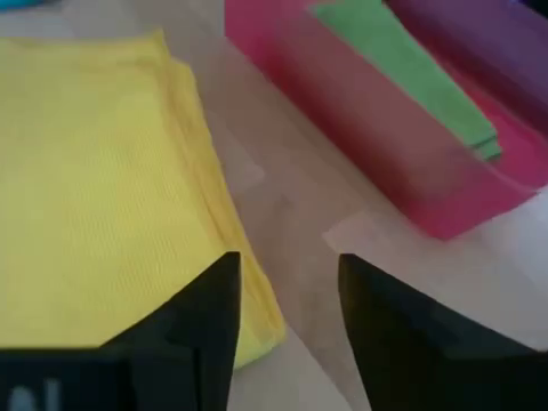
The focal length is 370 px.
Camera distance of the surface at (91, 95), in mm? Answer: The camera is 227 mm from the surface at (91, 95).
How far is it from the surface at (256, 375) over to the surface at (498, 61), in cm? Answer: Estimated: 31.3 cm.
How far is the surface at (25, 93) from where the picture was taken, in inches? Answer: That's 8.6 in.
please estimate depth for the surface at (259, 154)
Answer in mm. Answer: Approximately 238 mm.
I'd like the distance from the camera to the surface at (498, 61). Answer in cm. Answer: 31.3 cm.
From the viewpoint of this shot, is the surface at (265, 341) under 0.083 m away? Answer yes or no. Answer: no
